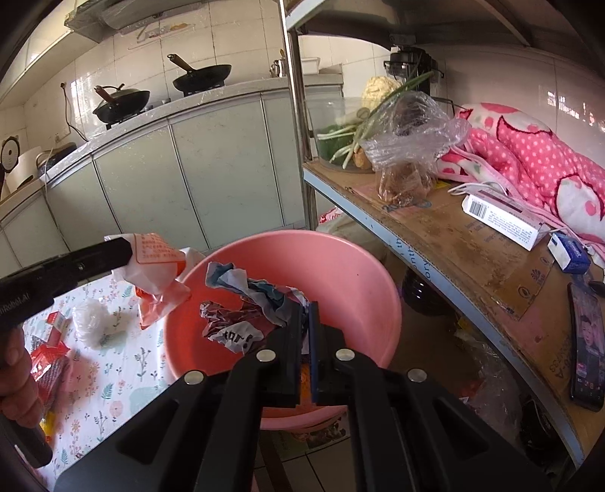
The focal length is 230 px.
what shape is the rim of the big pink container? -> round
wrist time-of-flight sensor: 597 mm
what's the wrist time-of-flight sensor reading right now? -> 597 mm
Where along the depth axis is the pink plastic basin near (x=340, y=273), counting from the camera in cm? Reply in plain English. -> The pink plastic basin near (x=340, y=273) sits 28.0 centimeters from the camera.
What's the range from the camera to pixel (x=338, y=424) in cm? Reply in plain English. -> Pixel (x=338, y=424) is at a depth of 28.6 centimeters.
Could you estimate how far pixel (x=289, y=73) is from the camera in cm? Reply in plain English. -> From the viewpoint of this photo, pixel (x=289, y=73) is 42.6 centimeters away.
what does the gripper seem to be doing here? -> tidying up trash
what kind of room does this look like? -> a kitchen
